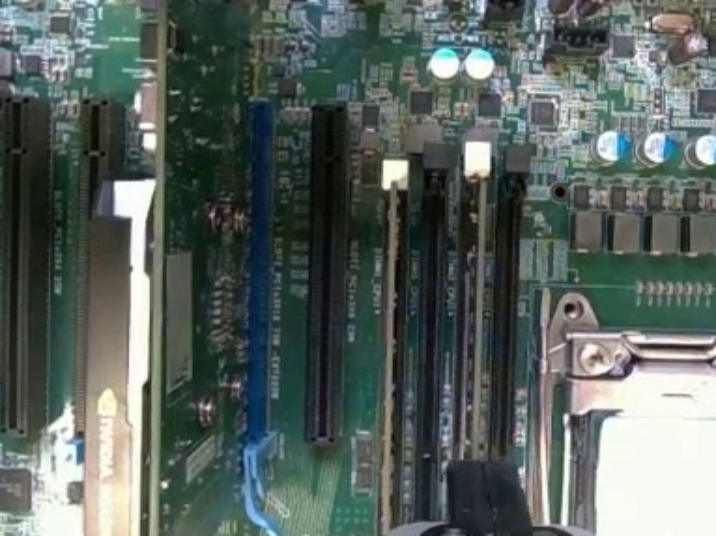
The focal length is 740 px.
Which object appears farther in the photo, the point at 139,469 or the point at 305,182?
the point at 305,182

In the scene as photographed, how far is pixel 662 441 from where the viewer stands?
0.633ft

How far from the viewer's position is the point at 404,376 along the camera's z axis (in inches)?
7.92

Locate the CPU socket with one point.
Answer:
(673, 456)

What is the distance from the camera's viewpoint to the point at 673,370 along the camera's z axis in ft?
0.636

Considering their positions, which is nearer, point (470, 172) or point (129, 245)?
point (129, 245)

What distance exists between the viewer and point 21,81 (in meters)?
0.208

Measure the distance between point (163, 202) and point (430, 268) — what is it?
0.083m

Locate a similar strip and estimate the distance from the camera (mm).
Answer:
(399, 342), 200 mm

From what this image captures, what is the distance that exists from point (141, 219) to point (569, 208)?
4.52 inches

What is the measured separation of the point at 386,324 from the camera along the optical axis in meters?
0.189

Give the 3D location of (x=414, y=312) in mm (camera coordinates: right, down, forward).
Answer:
(16, 12, 200)

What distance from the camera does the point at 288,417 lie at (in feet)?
0.677

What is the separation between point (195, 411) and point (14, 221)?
0.083 m

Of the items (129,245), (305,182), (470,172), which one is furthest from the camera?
(305,182)

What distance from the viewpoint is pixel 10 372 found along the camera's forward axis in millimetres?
203

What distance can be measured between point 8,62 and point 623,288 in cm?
17.9

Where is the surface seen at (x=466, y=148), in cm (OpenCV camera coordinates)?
(2.7, -3.0, 18.2)

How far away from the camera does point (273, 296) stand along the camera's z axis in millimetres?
206
